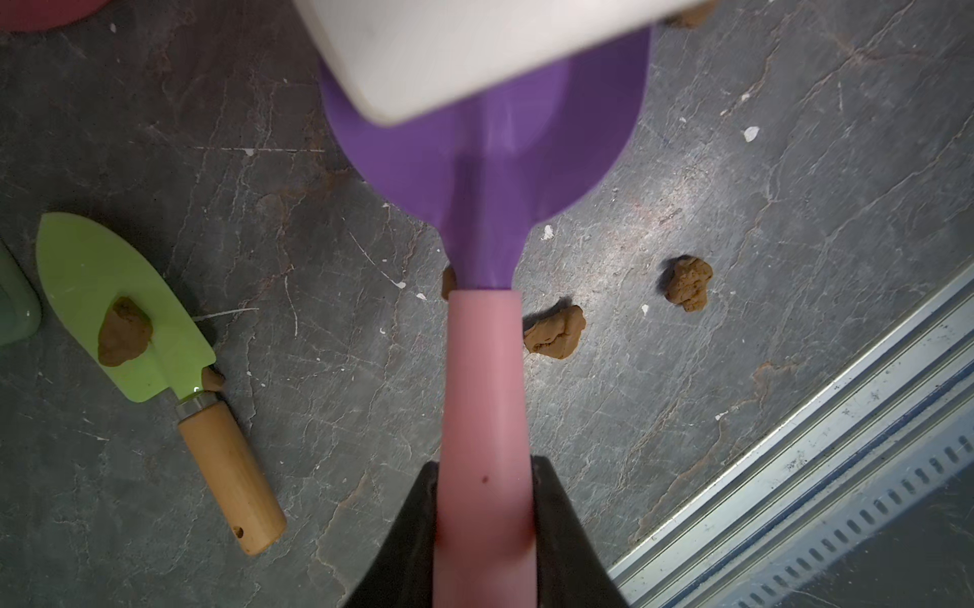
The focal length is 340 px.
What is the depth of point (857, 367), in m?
0.213
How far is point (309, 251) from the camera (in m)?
0.179
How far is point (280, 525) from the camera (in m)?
0.195
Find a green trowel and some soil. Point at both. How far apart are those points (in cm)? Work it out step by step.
Green trowel: pixel (106, 268), depth ≈ 17.3 cm
Soil: pixel (556, 332), depth ≈ 18.6 cm
Difference in the image plane ≈ 23.4 cm
Depth difference = 18.6 − 17.3 = 1.3 cm
Distance = √(difference in the image plane² + depth difference²) = √(23.4² + 1.3²) = 23.4 cm
